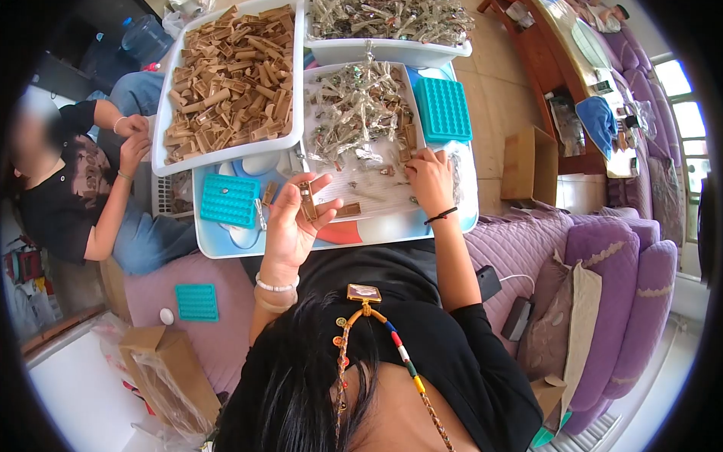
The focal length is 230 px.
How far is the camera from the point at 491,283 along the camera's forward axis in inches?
19.82

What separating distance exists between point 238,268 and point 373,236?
13.50 inches

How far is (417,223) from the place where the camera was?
0.43 meters

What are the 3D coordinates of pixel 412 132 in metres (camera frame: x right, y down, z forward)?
(0.097, -0.178, 0.413)

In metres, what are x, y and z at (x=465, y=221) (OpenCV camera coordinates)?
(0.206, -0.010, 0.434)

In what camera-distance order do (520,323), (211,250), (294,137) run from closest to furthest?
(294,137) → (211,250) → (520,323)

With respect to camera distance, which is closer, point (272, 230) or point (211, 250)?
point (272, 230)

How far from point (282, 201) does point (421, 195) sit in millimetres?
208

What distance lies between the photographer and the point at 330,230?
0.42m

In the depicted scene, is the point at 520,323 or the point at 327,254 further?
the point at 520,323

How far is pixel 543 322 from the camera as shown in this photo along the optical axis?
1.623 ft

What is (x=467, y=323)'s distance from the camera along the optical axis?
1.009 ft

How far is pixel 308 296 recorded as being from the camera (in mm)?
278

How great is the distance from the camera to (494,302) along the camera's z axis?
1.783ft

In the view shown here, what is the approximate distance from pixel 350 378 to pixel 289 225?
0.602 ft

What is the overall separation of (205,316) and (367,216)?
46.9cm

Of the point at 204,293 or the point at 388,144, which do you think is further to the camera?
the point at 204,293

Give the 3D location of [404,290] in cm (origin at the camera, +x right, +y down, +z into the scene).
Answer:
(7.0, 10.7, 37.3)

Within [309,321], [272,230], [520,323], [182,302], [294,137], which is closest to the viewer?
[309,321]

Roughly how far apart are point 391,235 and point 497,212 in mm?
862

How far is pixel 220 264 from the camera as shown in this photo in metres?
0.50

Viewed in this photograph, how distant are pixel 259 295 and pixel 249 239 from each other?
0.500ft

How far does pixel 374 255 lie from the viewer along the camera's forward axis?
1.439 ft
